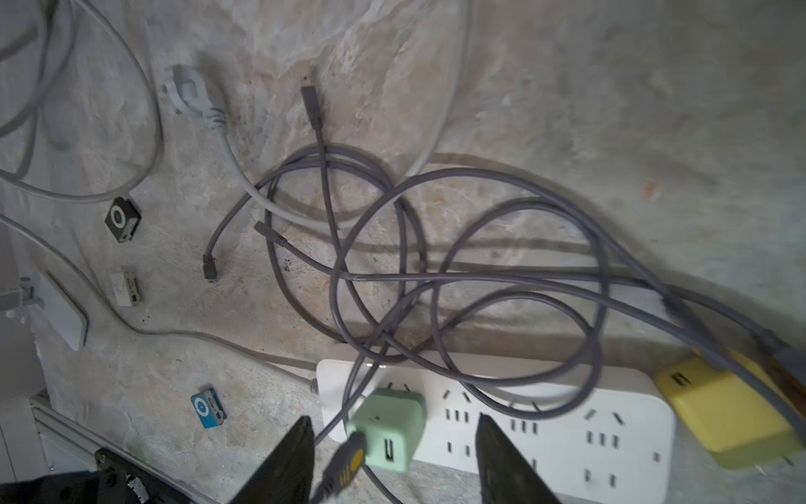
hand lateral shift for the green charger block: Left 0.1 centimeters
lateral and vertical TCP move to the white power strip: Right 12.4 centimeters and down 8.1 centimeters
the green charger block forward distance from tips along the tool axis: 6.4 centimeters
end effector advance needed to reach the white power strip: 4.4 centimeters
